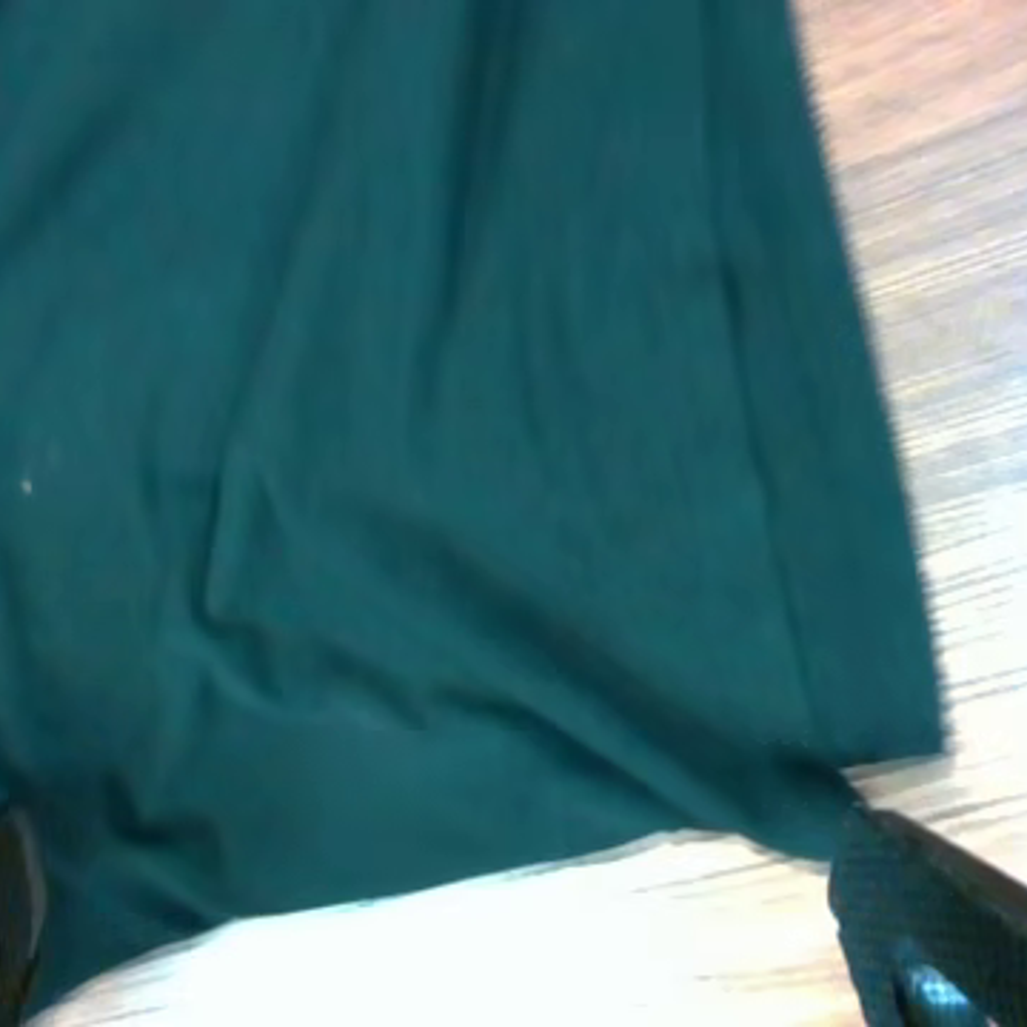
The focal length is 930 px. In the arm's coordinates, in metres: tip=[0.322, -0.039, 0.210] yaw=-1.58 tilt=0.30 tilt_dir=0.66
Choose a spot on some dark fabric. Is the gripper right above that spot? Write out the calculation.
Dark fabric: pixel (226, 466)
Spot straight below the gripper: (584, 490)
Gap right in the image: about -0.127 m
Gap up in the image: about 0.004 m
Image right, in the arm's axes = (cos(yaw), sin(yaw)) = (cos(-1.58), sin(-1.58)) = (-0.009, -1.000)
Image up, in the arm's axes = (-sin(yaw), cos(yaw)) = (1.000, -0.009)
Move = gap right * image right + gap up * image up = -0.127 * (-0.009, -1.000) + 0.004 * (1.000, -0.009) = (0.005, 0.127) m
New position = tip + move = (0.322, -0.039) + (0.005, 0.127) = (0.327, 0.088) m
Length of the move = sqrt(0.005^2 + 0.127^2) = 0.127 m
Lined up (within 0.02 m)? 0.127 >= 0.02, so no
